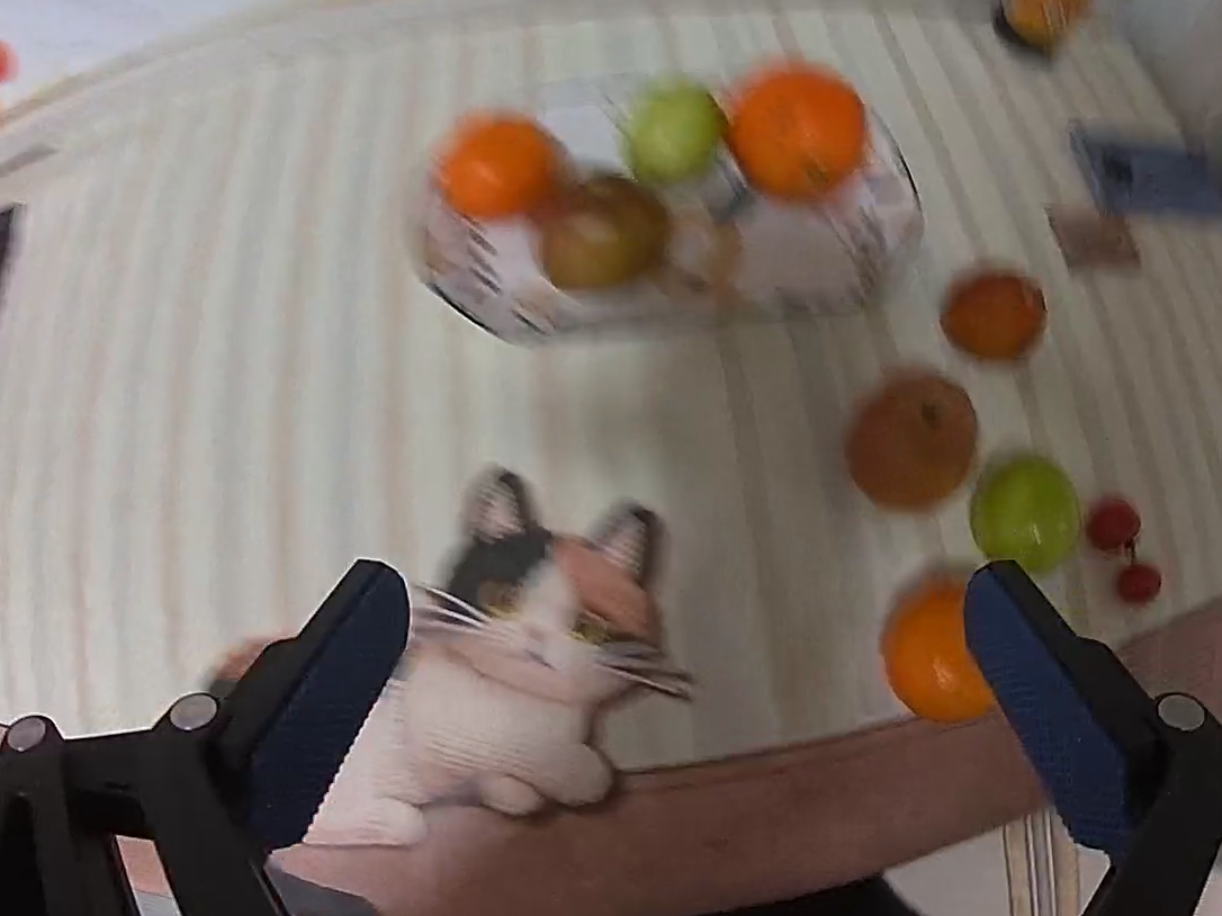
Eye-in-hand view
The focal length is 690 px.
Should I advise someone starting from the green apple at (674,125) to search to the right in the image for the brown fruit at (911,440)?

Yes.

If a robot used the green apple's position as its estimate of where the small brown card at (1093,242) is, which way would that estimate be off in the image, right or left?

Left.

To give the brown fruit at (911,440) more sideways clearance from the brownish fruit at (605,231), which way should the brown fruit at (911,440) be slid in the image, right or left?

Right.

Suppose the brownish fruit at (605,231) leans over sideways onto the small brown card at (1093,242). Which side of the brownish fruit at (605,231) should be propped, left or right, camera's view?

Right.

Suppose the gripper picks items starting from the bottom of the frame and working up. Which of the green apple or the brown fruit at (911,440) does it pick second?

The green apple.

